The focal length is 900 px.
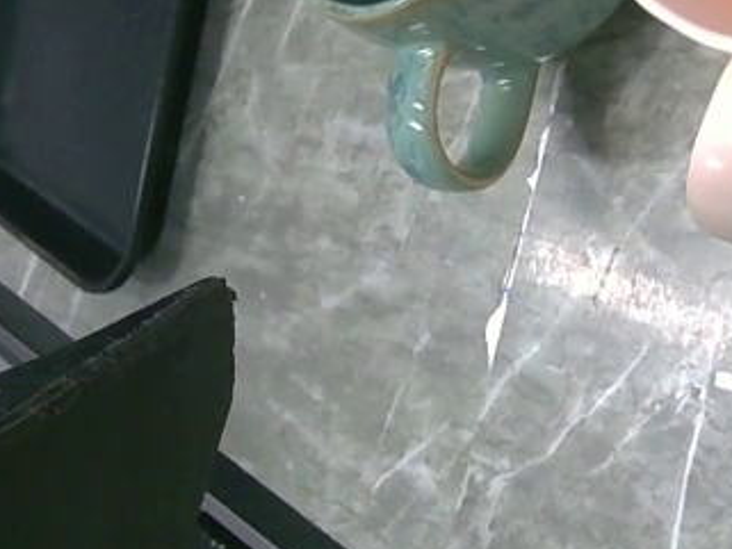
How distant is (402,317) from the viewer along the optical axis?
0.349 metres

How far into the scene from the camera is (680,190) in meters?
0.262

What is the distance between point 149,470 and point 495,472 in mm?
218

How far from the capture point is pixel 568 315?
295mm

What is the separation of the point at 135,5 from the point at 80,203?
11.3 cm

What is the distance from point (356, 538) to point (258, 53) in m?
0.208

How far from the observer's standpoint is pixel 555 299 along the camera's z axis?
11.76 inches

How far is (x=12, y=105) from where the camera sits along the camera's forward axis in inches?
21.90

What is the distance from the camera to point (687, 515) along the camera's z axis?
0.271 meters

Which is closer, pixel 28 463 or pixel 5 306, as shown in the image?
pixel 28 463

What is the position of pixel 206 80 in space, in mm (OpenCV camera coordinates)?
(-72, -90, 425)

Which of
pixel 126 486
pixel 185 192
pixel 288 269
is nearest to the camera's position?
pixel 126 486

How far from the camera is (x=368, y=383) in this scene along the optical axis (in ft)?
1.200

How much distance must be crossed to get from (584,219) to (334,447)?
155 mm

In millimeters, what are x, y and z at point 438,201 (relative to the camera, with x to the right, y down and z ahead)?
(27, -27, 332)

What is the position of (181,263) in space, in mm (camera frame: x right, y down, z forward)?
(-86, -6, 450)

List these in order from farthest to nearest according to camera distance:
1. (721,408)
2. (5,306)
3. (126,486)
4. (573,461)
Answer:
(5,306) → (573,461) → (721,408) → (126,486)

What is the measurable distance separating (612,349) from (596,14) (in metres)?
0.107

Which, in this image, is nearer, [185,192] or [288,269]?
[288,269]

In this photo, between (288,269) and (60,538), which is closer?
(60,538)

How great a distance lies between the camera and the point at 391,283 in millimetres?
352

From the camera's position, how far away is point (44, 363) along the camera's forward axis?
0.114 metres

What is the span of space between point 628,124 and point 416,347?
12.2 cm
